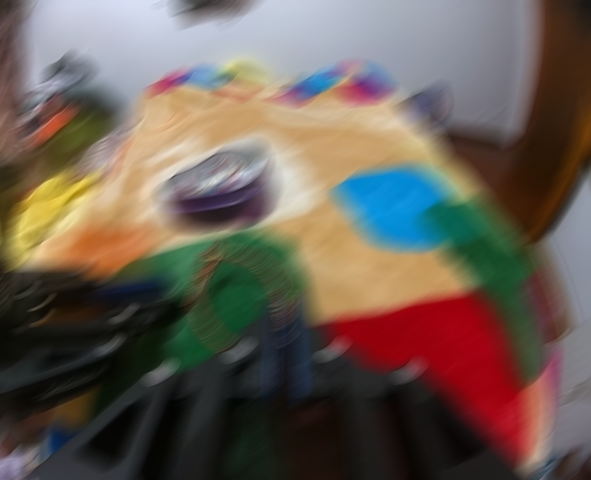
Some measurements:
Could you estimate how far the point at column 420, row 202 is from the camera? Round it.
0.19 metres
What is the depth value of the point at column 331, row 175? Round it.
0.23 metres
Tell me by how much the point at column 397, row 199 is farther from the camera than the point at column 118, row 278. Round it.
0.03 metres
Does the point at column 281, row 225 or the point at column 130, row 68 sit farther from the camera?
the point at column 130, row 68
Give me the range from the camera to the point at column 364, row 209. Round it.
0.19 metres
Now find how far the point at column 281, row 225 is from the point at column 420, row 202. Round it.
0.12 metres
